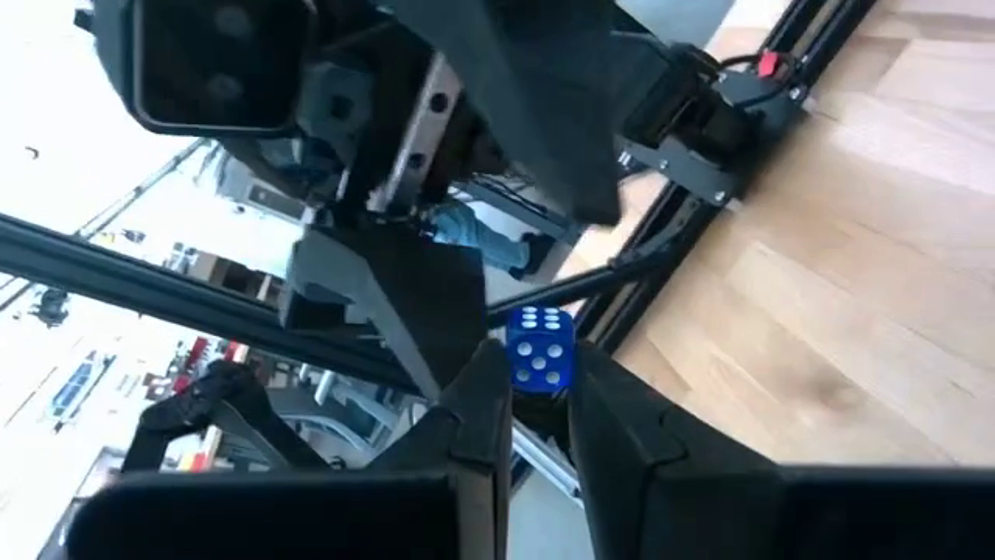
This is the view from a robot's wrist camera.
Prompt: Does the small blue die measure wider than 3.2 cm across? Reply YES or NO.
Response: NO

